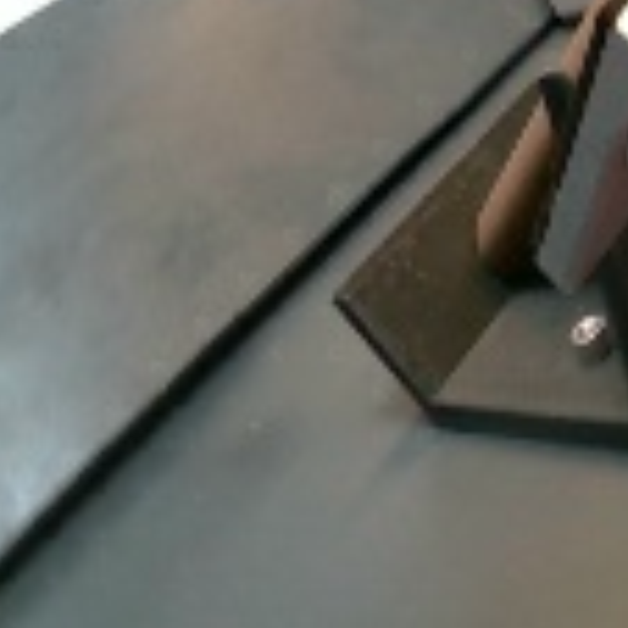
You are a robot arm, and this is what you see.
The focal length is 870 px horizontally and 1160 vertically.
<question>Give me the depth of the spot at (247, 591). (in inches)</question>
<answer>10 in</answer>
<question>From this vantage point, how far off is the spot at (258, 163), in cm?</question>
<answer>45 cm</answer>
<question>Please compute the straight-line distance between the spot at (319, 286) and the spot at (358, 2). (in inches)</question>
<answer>7 in</answer>
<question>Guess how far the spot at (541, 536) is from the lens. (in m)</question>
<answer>0.21 m</answer>
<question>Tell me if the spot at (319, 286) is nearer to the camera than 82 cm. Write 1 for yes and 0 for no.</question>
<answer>1</answer>
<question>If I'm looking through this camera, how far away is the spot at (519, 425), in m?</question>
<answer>0.24 m</answer>
